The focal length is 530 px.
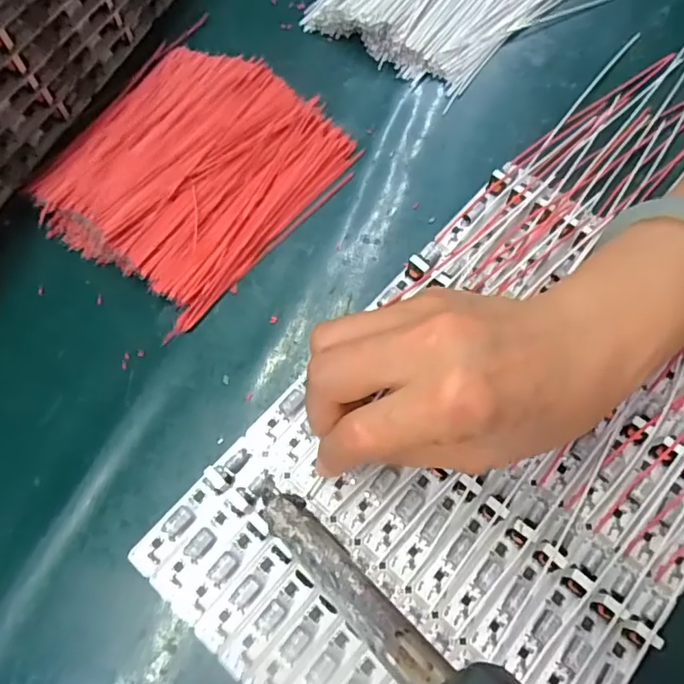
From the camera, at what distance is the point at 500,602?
0.235m

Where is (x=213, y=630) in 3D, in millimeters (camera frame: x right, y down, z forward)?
(-56, 125, 232)

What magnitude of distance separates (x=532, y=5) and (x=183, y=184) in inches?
10.89

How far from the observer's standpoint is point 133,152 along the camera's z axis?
11.92 inches

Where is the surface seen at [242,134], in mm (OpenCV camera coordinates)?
(-58, -121, 312)

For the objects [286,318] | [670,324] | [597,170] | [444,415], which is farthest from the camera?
[597,170]

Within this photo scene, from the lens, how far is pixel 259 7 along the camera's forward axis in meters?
0.377

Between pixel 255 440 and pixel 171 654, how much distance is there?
0.318 feet

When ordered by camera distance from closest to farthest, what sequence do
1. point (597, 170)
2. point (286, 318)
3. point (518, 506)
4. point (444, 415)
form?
point (444, 415), point (518, 506), point (286, 318), point (597, 170)

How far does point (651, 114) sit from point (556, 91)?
0.193 feet

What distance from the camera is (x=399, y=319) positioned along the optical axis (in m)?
0.211

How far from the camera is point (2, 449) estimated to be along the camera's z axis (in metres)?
0.259

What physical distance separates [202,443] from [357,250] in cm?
13.5

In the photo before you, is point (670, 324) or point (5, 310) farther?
point (5, 310)

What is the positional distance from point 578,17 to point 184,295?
1.089ft

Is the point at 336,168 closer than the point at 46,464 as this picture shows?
No

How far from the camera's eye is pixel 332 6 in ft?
1.164

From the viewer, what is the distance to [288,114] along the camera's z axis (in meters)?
0.322

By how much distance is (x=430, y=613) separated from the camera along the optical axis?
23.4cm

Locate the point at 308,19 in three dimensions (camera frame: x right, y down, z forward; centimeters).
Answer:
(-2.3, -22.1, 36.6)

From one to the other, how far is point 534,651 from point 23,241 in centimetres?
33.6

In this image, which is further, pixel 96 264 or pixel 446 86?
pixel 446 86

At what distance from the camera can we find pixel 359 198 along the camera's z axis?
1.052 feet
